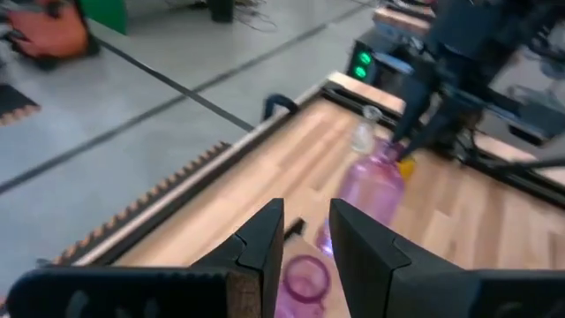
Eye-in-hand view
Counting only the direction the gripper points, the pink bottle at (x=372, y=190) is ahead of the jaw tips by 156 millimetres.
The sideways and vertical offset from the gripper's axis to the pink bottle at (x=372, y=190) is 75 millimetres right and 66 millimetres down.
